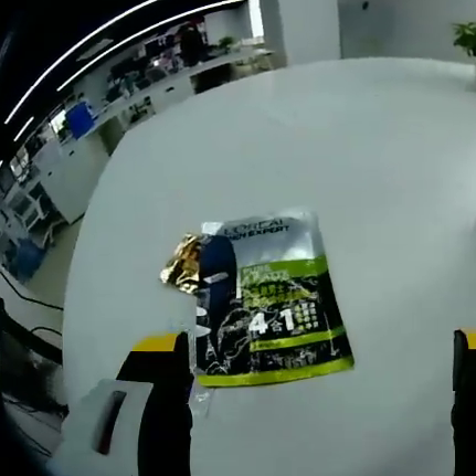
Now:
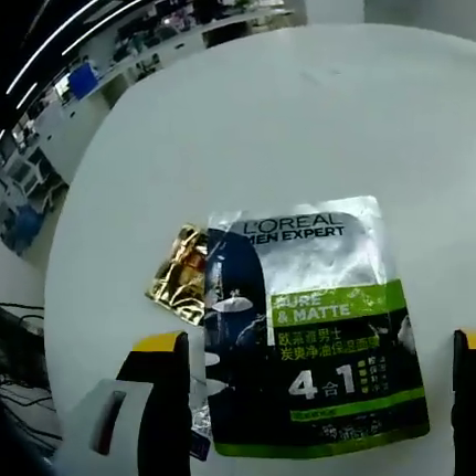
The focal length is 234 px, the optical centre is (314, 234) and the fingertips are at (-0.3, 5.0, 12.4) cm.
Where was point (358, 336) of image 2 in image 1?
[295, 289]
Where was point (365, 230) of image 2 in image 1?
[302, 226]
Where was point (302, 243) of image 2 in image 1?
[261, 237]
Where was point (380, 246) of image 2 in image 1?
[313, 236]
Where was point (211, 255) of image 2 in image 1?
[203, 250]
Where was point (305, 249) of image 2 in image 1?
[263, 240]
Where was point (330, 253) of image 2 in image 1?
[279, 241]
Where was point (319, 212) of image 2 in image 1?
[274, 218]
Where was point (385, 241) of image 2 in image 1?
[317, 232]
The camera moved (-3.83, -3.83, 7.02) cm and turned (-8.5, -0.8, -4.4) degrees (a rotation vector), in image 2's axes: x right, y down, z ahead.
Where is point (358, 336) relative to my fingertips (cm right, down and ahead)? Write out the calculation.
In image 1: (295, 289)
Lens distortion: too large to triangulate
Estimated depth ≈ 11.4 cm
Right of the camera ≈ 2.4 cm
Down from the camera ≈ 5.4 cm
From the fingertips = (right, down, depth) - fingertips = (2.4, 5.4, 11.4) - (-0.3, 5.0, 12.4) = (2.7, 0.4, -1.0) cm
Between the fingers? maybe
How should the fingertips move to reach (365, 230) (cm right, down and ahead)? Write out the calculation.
In image 1: (302, 226)
Lens distortion: small
With the camera's turn undone = (302, 226) rotated by (8.5, 0.8, 4.4) degrees = (307, 190)
Parallax in x = 307 - 365 = -58 px
Pixels from centre = 307 - 314 = -7 px
Depth = (focal length · move right - pixels from centre · move ahead) / parallax = (234 · (-3.83) - (-7) · 7.02) / (-58) = (-896.22 - (-49.14)) / (-58) = -847.08 / (-58) = 14.6 cm
Right of the camera = (x - centre x) · depth / focal length = (365 - 314) · 14.6 / 234 = 3.2 cm
Down from the camera = (y - centre y) · depth / focal length = (230 - 234) · 14.6 / 234 = -0.2 cm
From the fingertips = (right, down, depth) - fingertips = (3.2, -0.2, 14.6) - (-0.3, 5.0, 12.4) = (3.5, -5.2, 2.2) cm
Between the fingers? no
